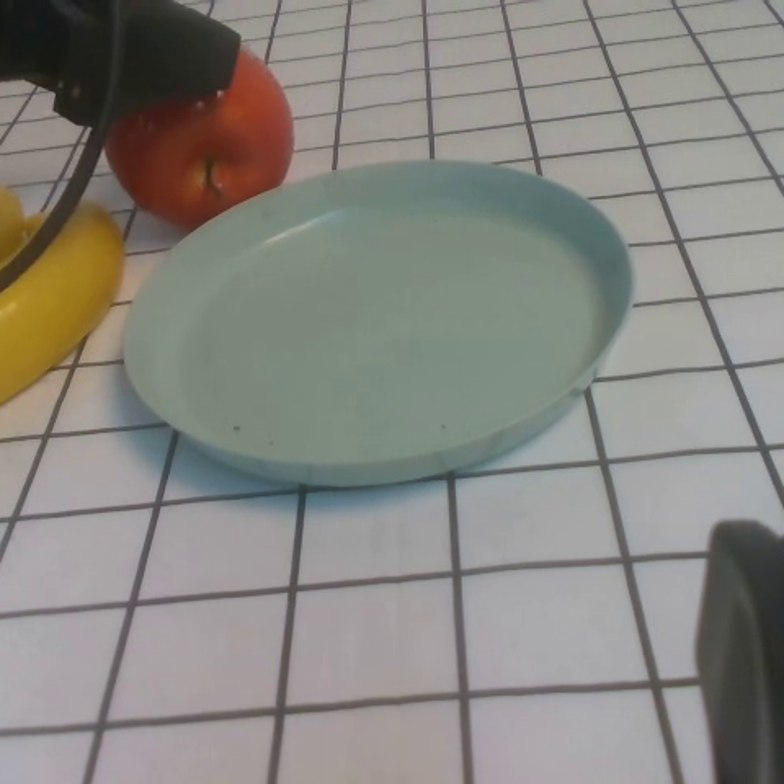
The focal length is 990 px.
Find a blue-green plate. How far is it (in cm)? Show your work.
Position in the image: (379, 312)
Edges: (124, 365), (632, 285)
Apparent size = sqrt((632 - 124)^2 + (365 - 285)^2) = 514 px
Real size: about 19.2 cm
Depth = focal length * real size / apparent size = 990 * 19.2 / 514 = 37.0 cm
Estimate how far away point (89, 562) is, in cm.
32.6
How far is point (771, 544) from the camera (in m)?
0.107
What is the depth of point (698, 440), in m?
0.331
